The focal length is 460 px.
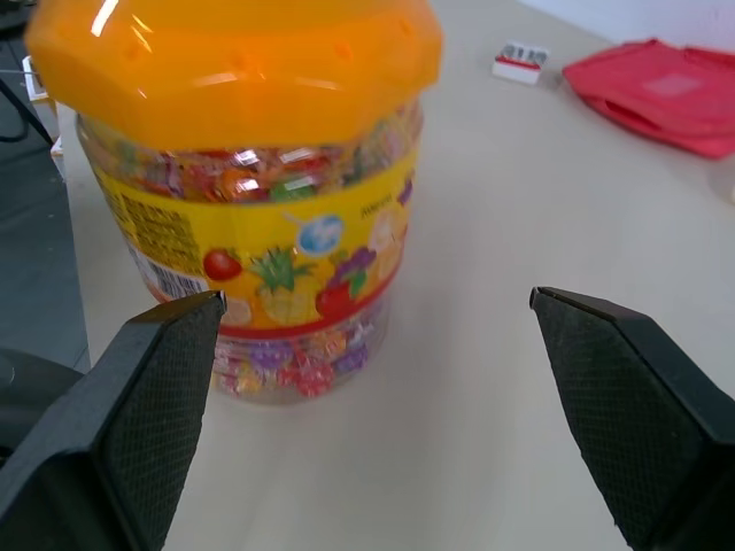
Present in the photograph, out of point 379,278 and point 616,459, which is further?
point 379,278

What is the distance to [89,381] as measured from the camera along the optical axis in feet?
0.206

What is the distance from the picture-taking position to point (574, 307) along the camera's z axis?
0.286 feet

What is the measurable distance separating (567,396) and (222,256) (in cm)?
11.5

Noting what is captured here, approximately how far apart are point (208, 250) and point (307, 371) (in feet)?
0.335

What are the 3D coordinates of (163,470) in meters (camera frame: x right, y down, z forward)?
(-0.029, 0.030, 0.068)

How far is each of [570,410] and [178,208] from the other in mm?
122

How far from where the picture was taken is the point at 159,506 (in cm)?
6.6

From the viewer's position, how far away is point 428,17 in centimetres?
15.6

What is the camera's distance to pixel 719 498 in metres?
0.056

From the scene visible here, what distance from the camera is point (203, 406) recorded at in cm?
8.9

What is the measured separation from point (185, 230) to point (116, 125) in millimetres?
39

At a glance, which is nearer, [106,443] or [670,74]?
[106,443]

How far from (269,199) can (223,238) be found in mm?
22

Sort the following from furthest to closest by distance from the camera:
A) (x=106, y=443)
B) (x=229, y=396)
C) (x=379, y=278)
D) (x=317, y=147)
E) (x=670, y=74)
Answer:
(x=670, y=74) > (x=229, y=396) > (x=379, y=278) > (x=317, y=147) > (x=106, y=443)

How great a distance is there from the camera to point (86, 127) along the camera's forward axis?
142 mm

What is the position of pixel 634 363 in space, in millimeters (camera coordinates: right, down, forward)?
(42, 14, 68)

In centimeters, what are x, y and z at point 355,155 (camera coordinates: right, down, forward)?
(-0.1, -3.8, 14.6)

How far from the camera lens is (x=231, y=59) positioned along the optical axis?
112 mm

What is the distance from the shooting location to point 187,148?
0.395 ft

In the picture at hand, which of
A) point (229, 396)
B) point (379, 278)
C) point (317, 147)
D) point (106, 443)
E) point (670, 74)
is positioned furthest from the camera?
point (670, 74)

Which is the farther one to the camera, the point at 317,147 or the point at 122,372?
the point at 317,147
